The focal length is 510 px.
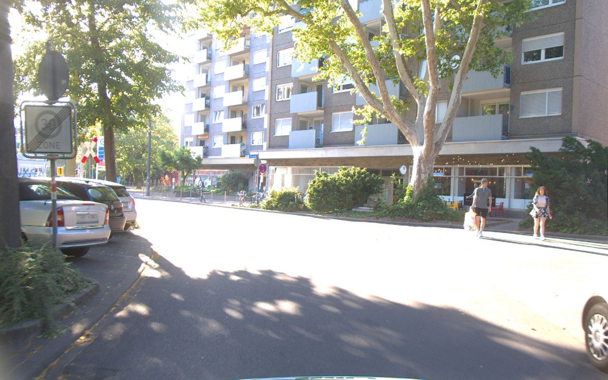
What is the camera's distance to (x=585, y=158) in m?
20.2

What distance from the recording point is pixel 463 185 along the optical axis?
103ft

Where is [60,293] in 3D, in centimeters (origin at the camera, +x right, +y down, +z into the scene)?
(-275, 112, 565)

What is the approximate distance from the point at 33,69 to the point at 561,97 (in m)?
24.3

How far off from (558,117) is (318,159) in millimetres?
17828

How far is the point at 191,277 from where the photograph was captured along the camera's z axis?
846cm

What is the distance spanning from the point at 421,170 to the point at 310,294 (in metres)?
17.0

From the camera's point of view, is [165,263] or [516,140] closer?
[165,263]

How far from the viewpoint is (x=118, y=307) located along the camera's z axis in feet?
21.0

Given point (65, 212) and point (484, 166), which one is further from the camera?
point (484, 166)

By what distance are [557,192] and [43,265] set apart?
63.6ft

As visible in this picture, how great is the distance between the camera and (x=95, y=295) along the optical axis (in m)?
6.67

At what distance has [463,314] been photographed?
6.50m

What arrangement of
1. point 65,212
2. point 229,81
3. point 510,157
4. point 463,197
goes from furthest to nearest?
point 229,81 → point 463,197 → point 510,157 → point 65,212

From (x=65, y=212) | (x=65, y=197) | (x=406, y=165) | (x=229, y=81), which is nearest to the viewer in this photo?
(x=65, y=212)

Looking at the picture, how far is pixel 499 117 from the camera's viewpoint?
27919mm

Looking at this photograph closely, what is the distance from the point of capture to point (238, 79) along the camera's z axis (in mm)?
55909

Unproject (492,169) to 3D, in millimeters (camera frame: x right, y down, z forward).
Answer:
(12486, -1153, 34816)

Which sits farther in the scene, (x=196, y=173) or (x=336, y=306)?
(x=196, y=173)

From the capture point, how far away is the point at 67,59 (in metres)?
16.1

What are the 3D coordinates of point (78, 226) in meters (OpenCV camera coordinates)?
(-3.92, 0.64, 8.72)

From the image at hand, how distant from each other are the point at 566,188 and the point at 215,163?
43141mm

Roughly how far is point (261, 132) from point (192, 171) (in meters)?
14.1
